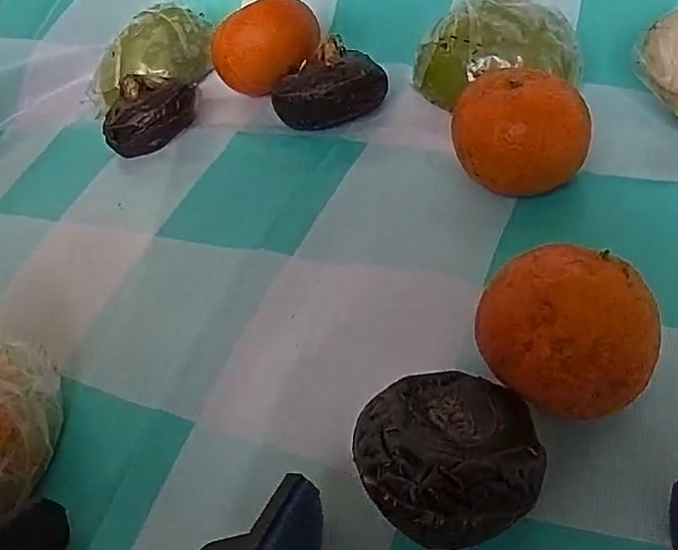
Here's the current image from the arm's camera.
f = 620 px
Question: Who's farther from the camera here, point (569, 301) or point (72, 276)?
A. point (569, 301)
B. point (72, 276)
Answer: B

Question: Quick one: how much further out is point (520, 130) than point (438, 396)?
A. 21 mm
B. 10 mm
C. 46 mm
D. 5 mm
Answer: C

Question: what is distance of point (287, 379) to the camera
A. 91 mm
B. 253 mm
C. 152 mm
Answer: C

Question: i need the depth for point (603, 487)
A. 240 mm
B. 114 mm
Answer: B

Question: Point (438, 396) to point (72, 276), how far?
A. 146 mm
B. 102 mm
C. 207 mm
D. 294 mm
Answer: A

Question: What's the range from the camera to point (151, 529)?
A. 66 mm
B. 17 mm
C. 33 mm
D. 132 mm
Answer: D

